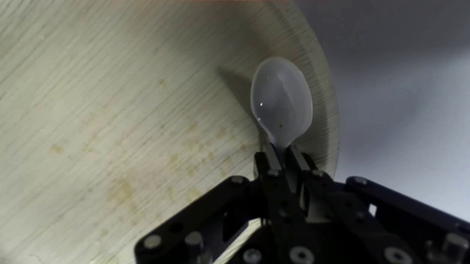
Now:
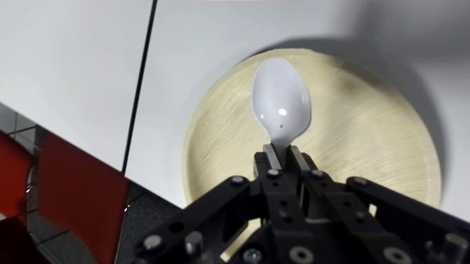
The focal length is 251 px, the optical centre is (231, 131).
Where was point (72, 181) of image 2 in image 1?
out of view
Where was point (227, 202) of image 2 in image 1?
on the gripper
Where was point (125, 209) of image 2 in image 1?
out of view
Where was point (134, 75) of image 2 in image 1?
out of view
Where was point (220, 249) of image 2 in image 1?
on the gripper
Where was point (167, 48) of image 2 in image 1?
out of view
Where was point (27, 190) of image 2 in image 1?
out of view
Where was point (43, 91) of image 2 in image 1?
out of view
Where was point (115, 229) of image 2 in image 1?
out of view
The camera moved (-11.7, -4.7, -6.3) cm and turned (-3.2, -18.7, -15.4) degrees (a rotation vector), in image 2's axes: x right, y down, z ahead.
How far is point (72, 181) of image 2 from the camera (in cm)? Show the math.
In image 1: out of view, so can't triangulate
Depth ≈ 91.7 cm
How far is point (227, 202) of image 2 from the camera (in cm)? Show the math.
In image 1: it moves with the camera, so can't triangulate
Depth ≈ 10.3 cm
